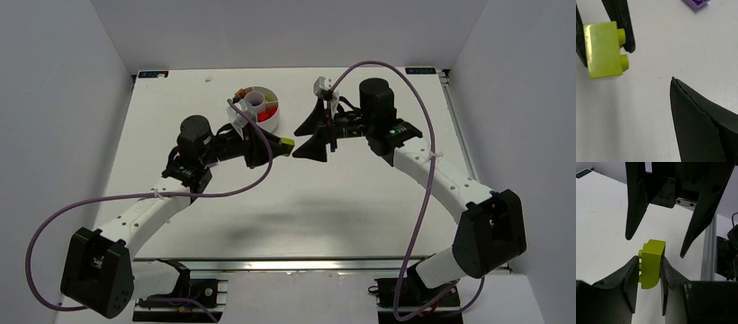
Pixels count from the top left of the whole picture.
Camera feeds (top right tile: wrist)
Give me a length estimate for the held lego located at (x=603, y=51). ~1.2 inches
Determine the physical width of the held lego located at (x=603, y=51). ~0.8 inches
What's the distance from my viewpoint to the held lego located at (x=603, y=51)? ~5.4 inches
